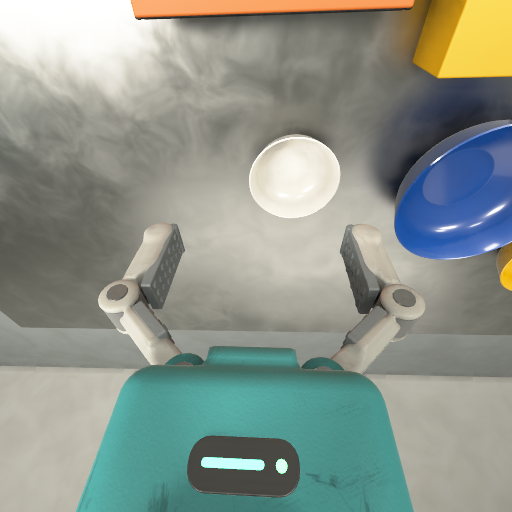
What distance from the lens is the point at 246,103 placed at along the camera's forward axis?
313 mm

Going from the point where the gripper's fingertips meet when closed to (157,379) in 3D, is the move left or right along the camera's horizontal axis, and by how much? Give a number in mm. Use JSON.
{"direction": "left", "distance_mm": 23}

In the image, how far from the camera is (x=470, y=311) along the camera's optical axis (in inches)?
23.39

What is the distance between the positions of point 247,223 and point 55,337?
9.878ft

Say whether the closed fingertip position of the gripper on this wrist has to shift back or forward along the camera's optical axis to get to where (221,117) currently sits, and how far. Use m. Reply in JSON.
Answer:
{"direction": "forward", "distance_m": 0.205}

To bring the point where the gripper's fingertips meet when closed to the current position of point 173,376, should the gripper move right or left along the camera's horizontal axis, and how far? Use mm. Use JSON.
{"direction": "left", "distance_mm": 20}

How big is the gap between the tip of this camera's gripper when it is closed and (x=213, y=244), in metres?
0.364

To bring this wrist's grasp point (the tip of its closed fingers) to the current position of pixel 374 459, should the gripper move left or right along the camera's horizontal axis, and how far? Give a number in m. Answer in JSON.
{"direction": "right", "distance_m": 0.018}

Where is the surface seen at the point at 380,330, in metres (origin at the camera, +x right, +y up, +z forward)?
(0.036, -0.021, 0.078)

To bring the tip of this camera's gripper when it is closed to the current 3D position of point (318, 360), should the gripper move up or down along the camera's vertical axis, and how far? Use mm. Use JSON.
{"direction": "down", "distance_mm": 36}

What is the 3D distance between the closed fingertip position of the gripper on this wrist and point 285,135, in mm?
261

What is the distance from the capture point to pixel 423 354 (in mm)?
2606

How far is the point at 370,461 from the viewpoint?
4.7 centimetres

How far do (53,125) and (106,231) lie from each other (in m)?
0.173

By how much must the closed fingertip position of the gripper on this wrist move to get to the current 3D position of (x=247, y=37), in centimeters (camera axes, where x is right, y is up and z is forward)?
(-1.1, 20.8, 15.0)

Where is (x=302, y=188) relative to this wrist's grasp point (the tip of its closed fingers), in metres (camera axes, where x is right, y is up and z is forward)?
(0.062, 0.085, 0.257)

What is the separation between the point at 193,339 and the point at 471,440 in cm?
275.7

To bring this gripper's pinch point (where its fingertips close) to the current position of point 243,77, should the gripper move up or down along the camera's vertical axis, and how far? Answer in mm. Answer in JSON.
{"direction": "up", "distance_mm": 184}

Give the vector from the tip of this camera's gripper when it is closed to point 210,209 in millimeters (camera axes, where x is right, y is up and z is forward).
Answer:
(-73, 63, 302)

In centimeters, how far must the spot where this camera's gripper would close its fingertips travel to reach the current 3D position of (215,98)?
26.0
